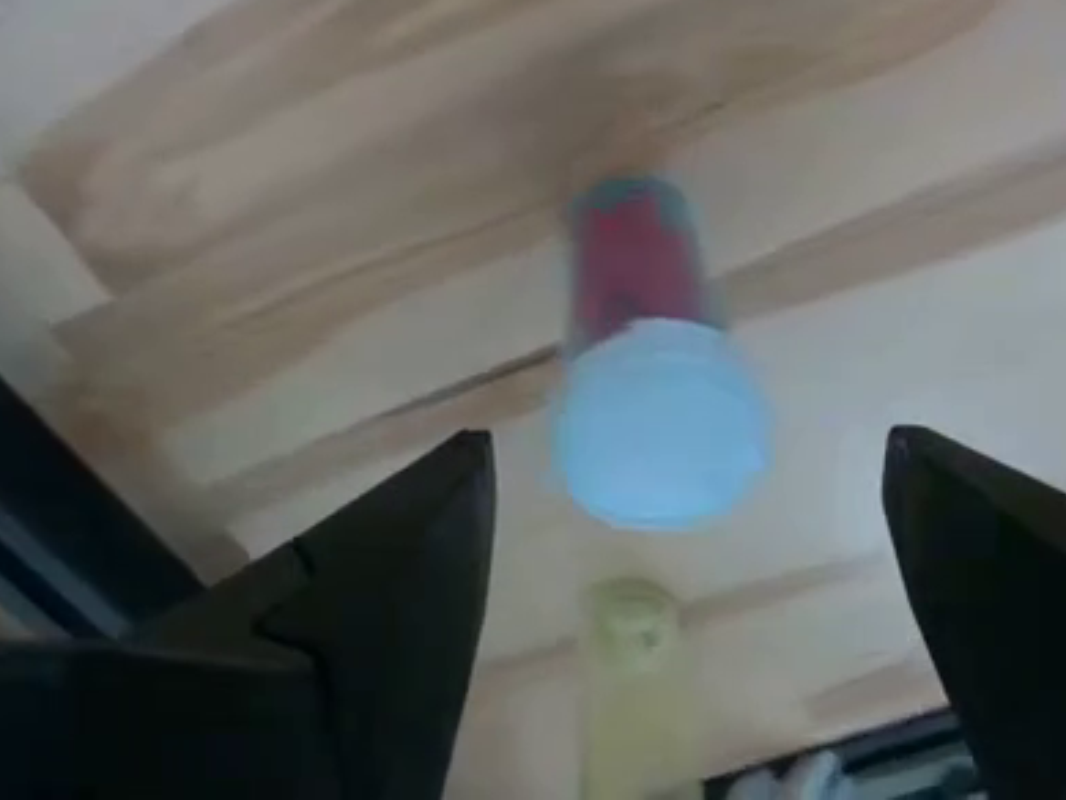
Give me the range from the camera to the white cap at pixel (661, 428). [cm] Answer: Somewhere near 10.9 cm.
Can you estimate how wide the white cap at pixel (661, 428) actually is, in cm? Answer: I'd say 2.6 cm.
